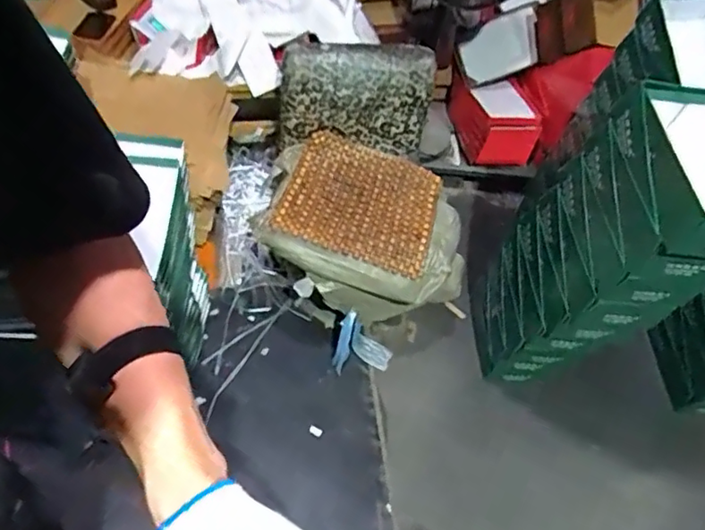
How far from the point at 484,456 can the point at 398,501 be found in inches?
10.35

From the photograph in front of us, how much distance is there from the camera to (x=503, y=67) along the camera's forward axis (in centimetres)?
231.7

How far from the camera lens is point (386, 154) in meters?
1.780

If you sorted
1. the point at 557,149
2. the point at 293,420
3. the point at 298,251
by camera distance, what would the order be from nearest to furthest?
1. the point at 298,251
2. the point at 293,420
3. the point at 557,149

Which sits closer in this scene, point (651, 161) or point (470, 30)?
point (651, 161)

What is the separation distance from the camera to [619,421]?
1.946m

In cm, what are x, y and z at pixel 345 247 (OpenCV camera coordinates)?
(-1.8, -4.6, 151.2)

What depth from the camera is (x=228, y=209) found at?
6.537 feet

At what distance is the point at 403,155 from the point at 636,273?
85.9cm

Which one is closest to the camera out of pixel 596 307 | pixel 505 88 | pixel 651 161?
pixel 651 161

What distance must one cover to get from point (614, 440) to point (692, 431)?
9.35 inches

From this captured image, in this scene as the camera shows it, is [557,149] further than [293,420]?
Yes

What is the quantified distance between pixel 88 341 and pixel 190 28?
1.566 metres

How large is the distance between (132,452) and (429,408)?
140.1 centimetres

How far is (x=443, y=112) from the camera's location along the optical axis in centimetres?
235.8

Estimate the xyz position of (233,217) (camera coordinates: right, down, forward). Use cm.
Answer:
(-41.6, -16.8, 201.5)

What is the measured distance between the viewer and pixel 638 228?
1132 millimetres

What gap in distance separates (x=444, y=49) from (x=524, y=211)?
73.8 cm

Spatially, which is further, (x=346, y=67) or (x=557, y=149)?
(x=557, y=149)

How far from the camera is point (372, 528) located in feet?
4.895

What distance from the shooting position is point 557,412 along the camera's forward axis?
79.85 inches

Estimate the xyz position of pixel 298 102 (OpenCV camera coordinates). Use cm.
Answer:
(-14.7, -44.0, 155.6)

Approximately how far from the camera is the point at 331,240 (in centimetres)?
151.3
